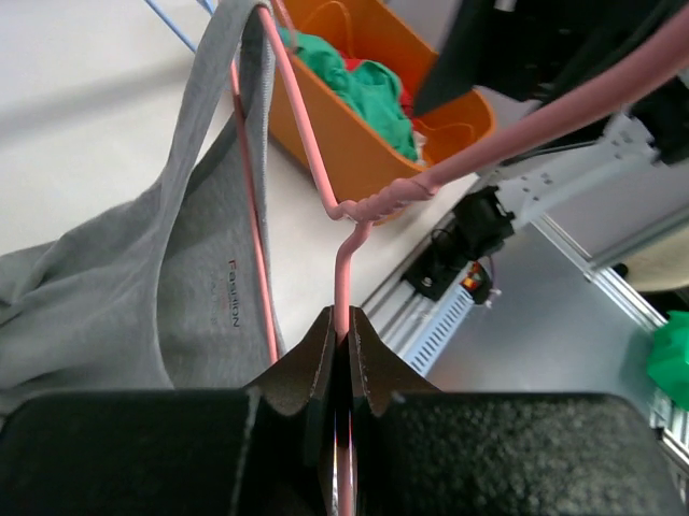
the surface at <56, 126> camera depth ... 0.539 metres
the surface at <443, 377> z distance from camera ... 0.607 metres
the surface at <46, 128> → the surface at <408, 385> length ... 0.633 metres
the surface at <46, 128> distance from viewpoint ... 0.533 metres
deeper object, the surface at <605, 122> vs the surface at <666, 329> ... the surface at <666, 329>
